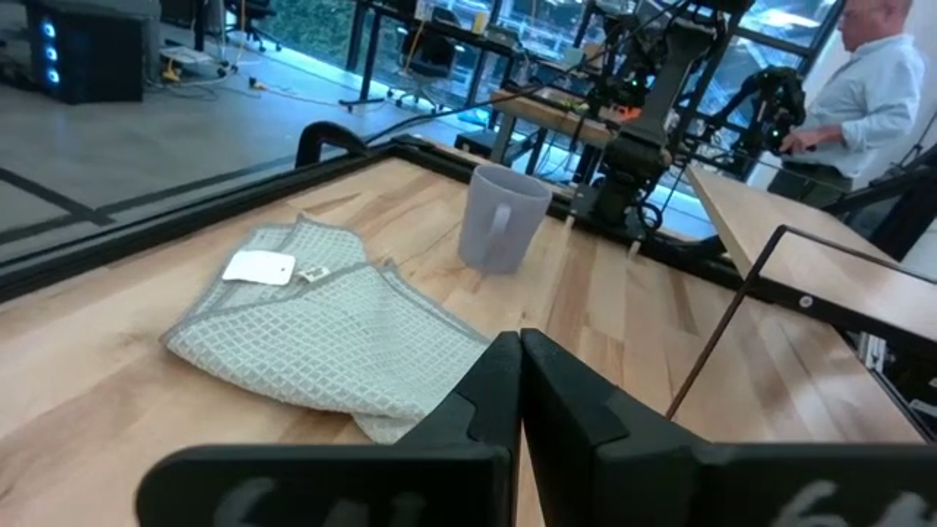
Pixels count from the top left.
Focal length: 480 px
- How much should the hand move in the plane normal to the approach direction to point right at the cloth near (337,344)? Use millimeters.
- left: 100 millimeters, down: 98 millimeters
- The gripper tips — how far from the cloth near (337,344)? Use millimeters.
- approximately 228 millimeters
